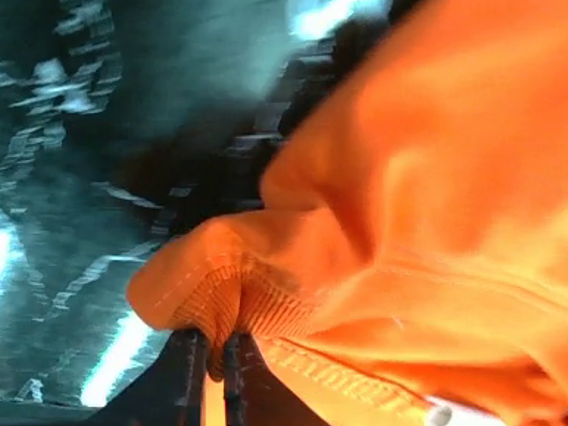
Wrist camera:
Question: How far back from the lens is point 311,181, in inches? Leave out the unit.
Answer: 5.3

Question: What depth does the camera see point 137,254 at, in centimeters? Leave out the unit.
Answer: 14.3

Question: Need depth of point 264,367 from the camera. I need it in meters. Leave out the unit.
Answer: 0.105

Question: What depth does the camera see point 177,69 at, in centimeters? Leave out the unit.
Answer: 11.7

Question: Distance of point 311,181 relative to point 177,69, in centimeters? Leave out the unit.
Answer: 3.9

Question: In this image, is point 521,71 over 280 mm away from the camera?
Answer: no

